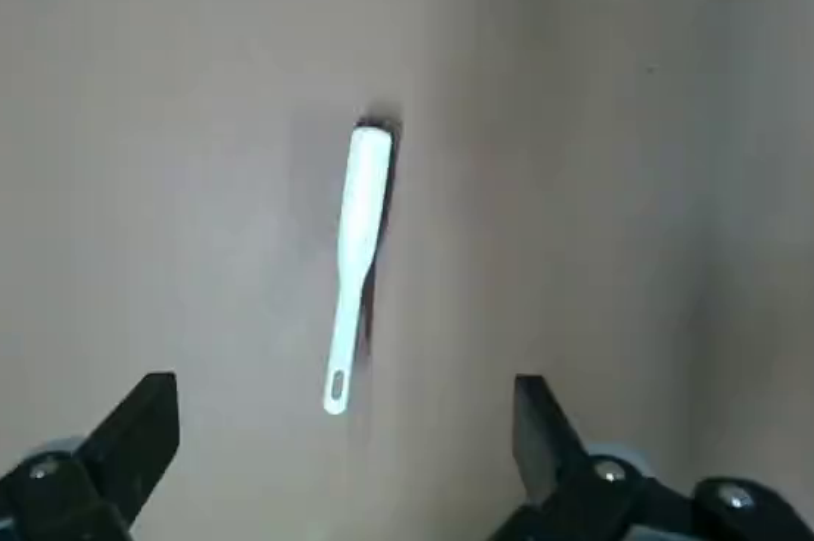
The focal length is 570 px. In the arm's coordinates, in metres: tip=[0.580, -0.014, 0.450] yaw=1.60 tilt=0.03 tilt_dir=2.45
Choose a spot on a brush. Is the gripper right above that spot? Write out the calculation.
Brush: at (355, 256)
Going straight down, the gripper lands at: (371, 206)
Gap right in the picture: about -0.016 m
Gap up in the picture: about -0.050 m
Picture right, in the arm's axes = (cos(yaw), sin(yaw)) = (cos(1.60), sin(1.60)) = (-0.029, 1.000)
Picture up, in the arm's axes = (-sin(yaw), cos(yaw)) = (-1.000, -0.029)
Move = gap right * picture right + gap up * picture up = -0.016 * (-0.029, 1.000) + (-0.050) * (-1.000, -0.029) = (0.050, -0.015) m
Goal = tip + move = (0.580, -0.014) + (0.050, -0.015) = (0.630, -0.029) m
Distance to move = sqrt(0.050^2 + (-0.015)^2) = 0.052 m
Lined up (within 0.02 m)? 0.052 >= 0.02, so no
